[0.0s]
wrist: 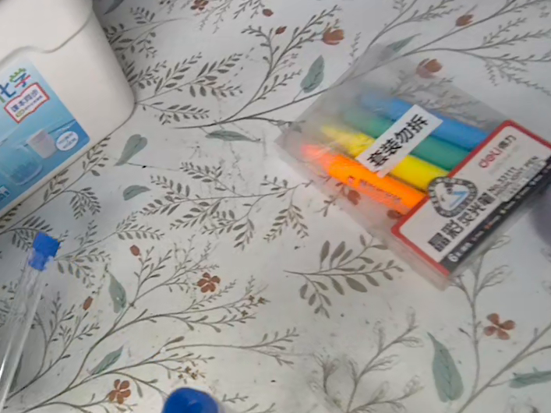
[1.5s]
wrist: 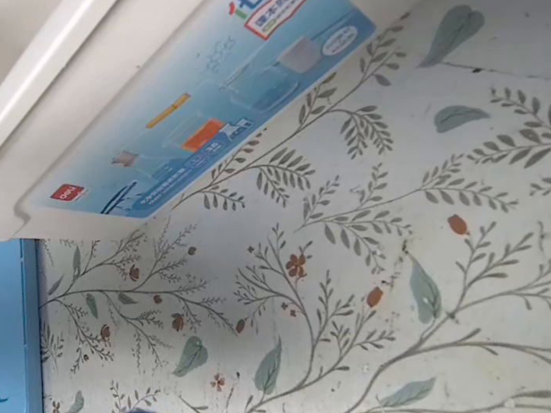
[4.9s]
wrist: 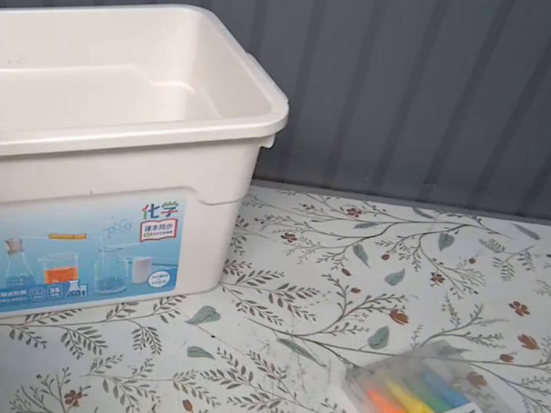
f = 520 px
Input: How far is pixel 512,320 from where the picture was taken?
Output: 52.2 cm
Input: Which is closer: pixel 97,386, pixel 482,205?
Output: pixel 97,386
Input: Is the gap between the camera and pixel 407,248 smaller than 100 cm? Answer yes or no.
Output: yes
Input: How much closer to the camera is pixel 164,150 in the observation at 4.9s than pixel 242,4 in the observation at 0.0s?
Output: 11.7 cm
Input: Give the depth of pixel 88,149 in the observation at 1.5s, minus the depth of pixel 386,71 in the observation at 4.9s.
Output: -34.9 cm
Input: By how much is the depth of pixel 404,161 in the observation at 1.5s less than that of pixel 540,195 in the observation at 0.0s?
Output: 4.5 cm
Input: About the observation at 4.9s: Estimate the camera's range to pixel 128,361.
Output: 39.1 cm
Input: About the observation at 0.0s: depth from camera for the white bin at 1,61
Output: 31.0 cm
